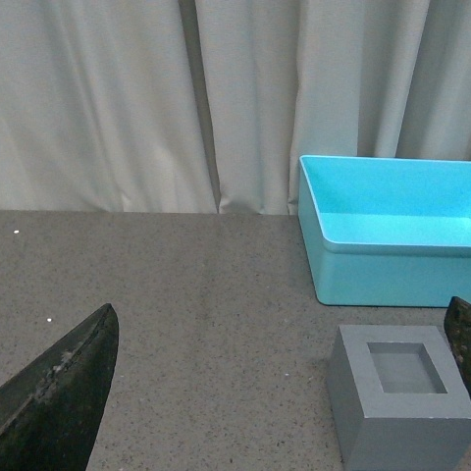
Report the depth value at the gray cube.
Around 28.1 cm.
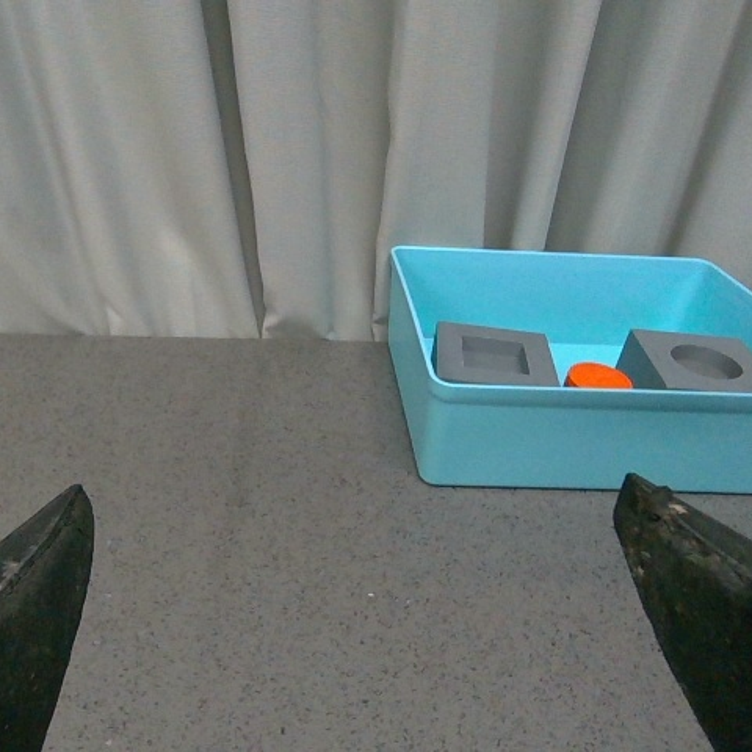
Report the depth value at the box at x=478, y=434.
Around 44.7 cm.
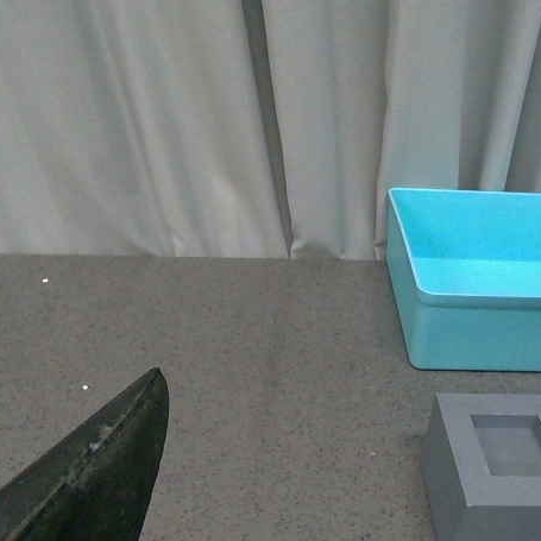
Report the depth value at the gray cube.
Around 27.7 cm.
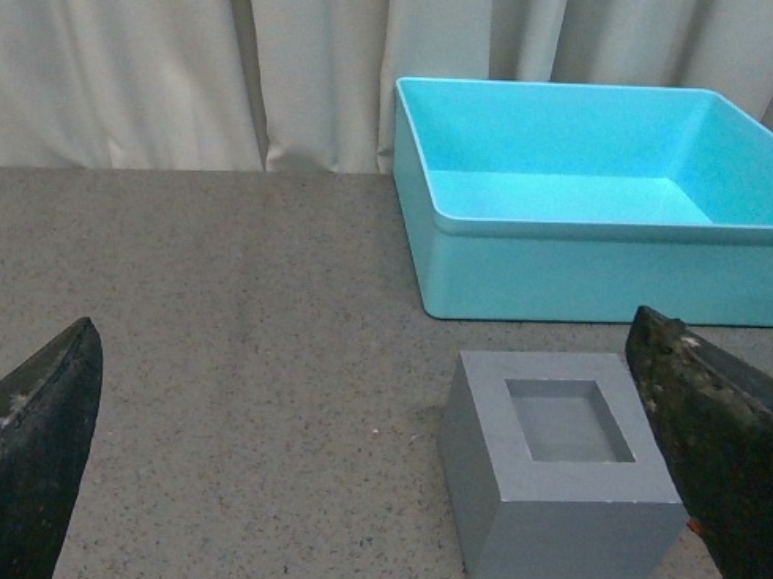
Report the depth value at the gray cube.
Around 27.8 cm.
